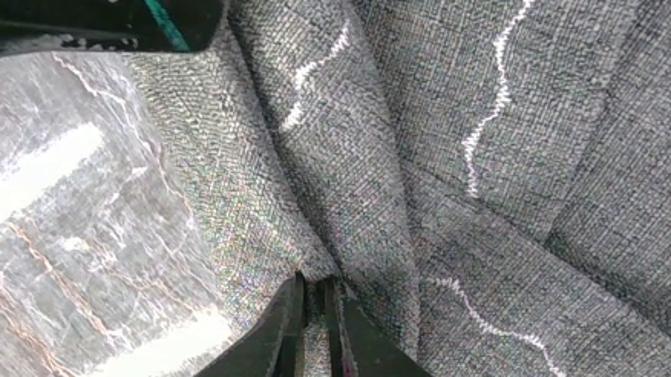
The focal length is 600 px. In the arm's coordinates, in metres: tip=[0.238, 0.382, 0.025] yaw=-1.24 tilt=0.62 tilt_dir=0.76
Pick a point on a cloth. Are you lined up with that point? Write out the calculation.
Cloth: at (501, 91)
Spot straight below the gripper: (315, 295)
Offset right in the image ≈ 0.040 m
Offset up in the image ≈ 0.050 m
Image right, in the arm's axes = (cos(yaw), sin(yaw)) = (cos(-1.24), sin(-1.24)) = (0.325, -0.946)
Image up, in the arm's axes = (-sin(yaw), cos(yaw)) = (0.946, 0.325)
Move = offset right × image right + offset up × image up = 0.040 × (0.325, -0.946) + 0.050 × (0.946, 0.325) = (0.060, -0.022) m
Target = tip + move = (0.238, 0.382) + (0.060, -0.022) = (0.298, 0.360) m
Distance to move = √(0.060² + (-0.022)²) = 0.064 m
Lined up (within 0.02 m)? 0.064 ≥ 0.02, so no
